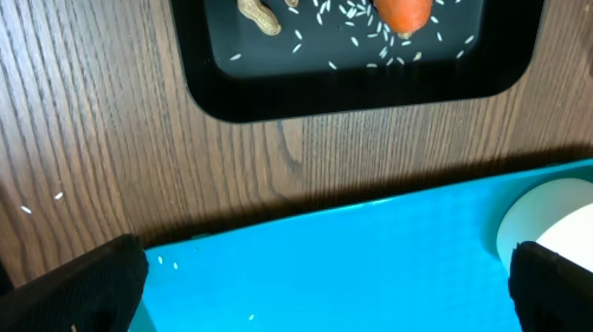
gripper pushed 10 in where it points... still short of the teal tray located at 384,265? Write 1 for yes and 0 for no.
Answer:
0
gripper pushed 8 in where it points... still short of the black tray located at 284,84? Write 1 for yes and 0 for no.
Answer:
0
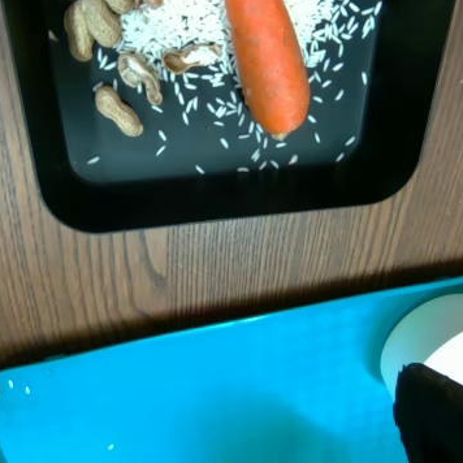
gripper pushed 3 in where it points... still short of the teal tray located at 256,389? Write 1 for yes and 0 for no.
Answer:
1
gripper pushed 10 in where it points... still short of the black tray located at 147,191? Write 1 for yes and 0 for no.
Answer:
0
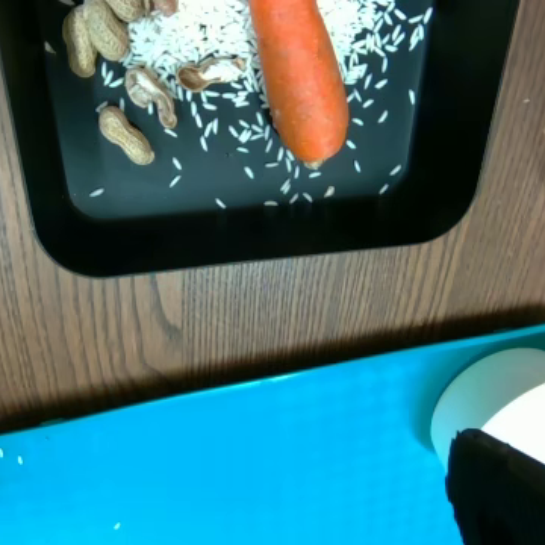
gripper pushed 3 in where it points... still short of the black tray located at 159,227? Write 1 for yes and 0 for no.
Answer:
1
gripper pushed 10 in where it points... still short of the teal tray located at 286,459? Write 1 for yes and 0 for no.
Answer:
0
